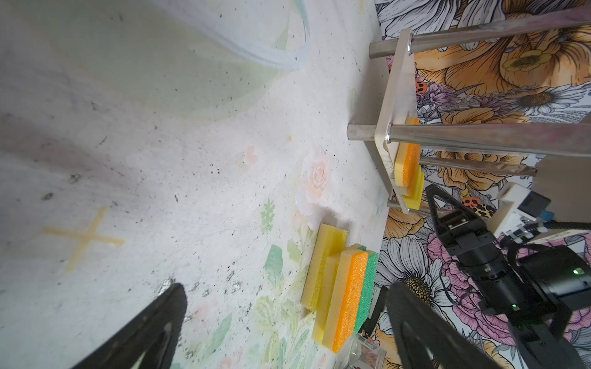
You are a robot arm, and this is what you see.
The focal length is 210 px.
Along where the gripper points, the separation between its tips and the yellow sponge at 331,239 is 7 inches.
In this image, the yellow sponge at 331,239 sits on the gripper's right.
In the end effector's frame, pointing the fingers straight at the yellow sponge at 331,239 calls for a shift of 2 inches to the right and 5 inches down.
